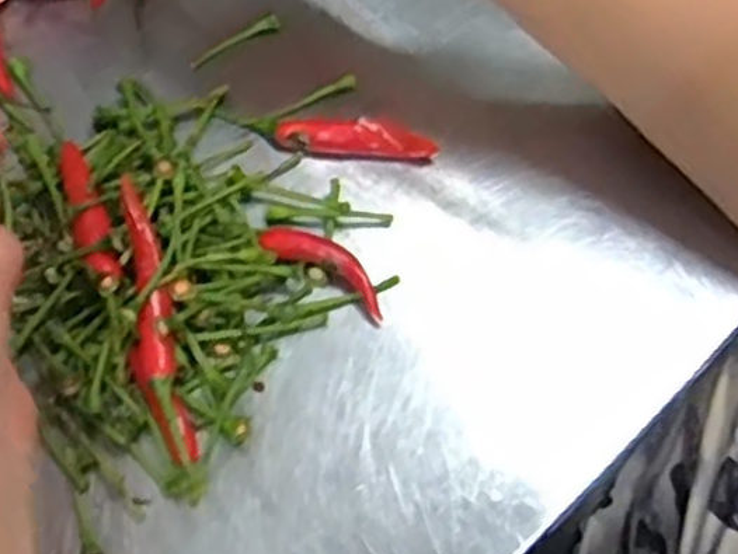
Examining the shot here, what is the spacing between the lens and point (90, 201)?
32.8 centimetres

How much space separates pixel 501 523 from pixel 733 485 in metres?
0.362

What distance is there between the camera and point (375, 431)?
317 millimetres

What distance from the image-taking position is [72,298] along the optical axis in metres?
0.324

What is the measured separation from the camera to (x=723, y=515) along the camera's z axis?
606 mm

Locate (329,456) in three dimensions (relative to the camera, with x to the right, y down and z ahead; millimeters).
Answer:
(-14, 60, 314)

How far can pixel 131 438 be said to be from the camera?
31.2 cm

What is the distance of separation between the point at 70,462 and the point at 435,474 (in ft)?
0.393

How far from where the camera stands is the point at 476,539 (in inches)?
11.93

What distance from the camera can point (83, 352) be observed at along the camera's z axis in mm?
313

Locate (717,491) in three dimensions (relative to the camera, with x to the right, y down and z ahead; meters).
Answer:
(0.221, 0.137, 0.613)

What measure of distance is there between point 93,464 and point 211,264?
3.08 inches

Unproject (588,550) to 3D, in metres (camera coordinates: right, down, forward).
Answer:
(0.200, 0.251, 0.877)

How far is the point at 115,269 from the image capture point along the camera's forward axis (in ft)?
1.041

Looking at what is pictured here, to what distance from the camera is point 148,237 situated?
0.317 m
